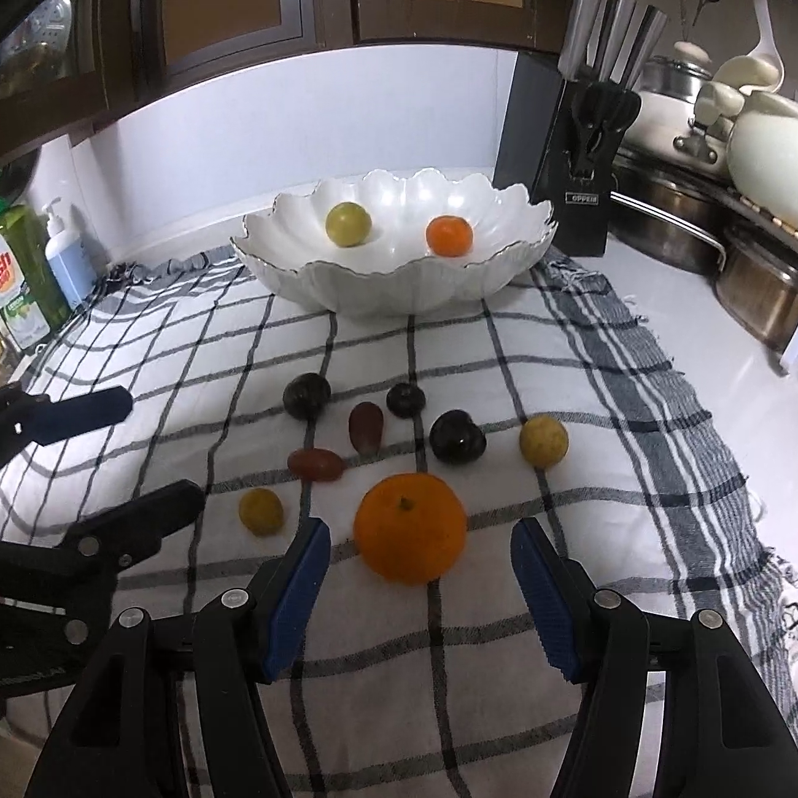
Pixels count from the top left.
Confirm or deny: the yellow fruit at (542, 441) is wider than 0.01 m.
yes
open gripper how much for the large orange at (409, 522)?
0.045 m
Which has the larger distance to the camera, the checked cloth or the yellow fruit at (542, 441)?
the yellow fruit
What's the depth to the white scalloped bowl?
0.210 m
